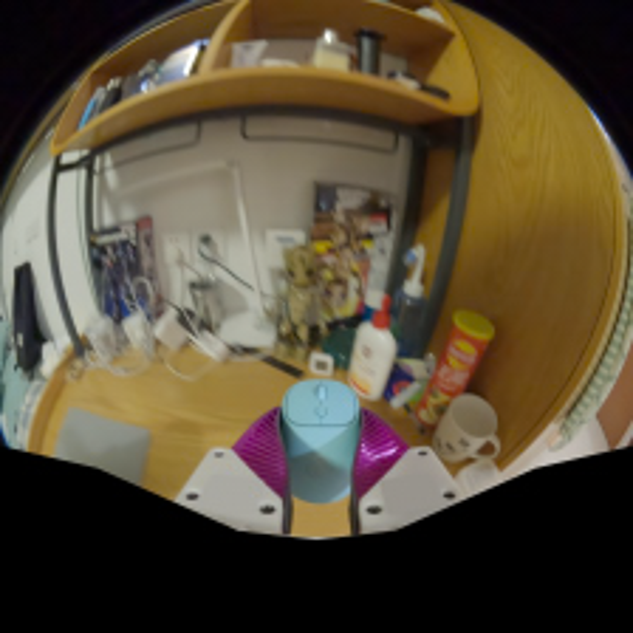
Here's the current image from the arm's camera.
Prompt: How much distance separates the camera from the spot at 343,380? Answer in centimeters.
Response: 49.3cm

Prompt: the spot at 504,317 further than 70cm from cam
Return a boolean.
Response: false

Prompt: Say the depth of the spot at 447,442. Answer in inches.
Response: 12.0in

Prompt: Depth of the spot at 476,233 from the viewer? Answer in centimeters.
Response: 35.6cm

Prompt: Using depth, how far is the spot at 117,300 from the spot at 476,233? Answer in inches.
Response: 33.3in

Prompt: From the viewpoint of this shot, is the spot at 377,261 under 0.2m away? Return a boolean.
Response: false

